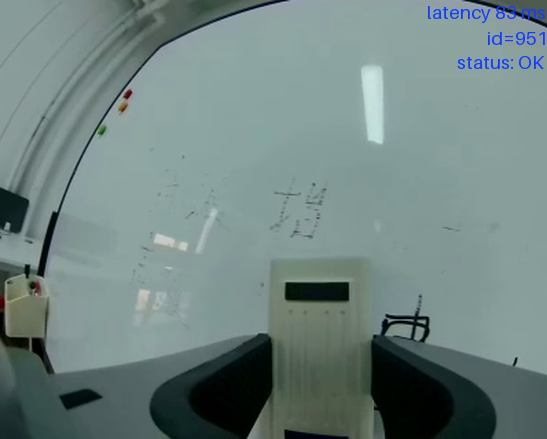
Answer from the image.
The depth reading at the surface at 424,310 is 0.09 m.
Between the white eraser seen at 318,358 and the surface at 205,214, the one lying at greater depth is the surface at 205,214.
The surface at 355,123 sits 0.15 m from the camera.
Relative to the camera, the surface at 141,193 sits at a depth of 0.25 m.
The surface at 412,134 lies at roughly 0.13 m from the camera.
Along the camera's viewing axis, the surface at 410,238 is 0.11 m out.
